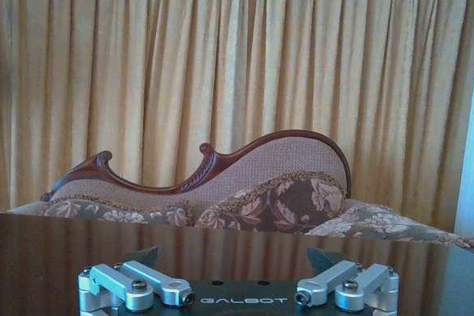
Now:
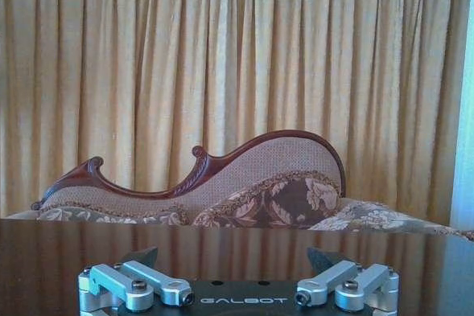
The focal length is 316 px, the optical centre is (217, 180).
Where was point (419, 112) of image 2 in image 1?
[429, 115]
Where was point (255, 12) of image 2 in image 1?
[266, 10]
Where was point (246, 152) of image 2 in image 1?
[253, 150]
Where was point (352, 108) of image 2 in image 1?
[360, 109]
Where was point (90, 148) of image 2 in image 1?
[99, 142]
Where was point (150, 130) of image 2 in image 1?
[158, 125]
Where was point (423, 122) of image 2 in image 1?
[432, 125]
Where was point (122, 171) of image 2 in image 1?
[130, 165]
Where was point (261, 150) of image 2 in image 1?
[268, 149]
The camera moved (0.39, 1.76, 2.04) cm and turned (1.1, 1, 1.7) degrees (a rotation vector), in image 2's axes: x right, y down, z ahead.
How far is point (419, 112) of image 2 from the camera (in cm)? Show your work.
Same point in image 1: (429, 115)
Lens distortion: small
With the camera's turn undone = (429, 115) rotated by (-1.1, -1, -1.7) degrees = (418, 116)
Disparity in y = 116 − 112 = 4 px, too small to triangulate
Depth by eye ≈ 227.8 cm
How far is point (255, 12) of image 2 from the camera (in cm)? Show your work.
Same point in image 1: (266, 10)
Lens distortion: small
With the camera's turn undone = (266, 10) rotated by (-1.1, -1, -1.7) degrees = (255, 17)
Disparity in y = 17 − 12 = 5 px, too small to triangulate
Depth by eye ≈ 218.3 cm
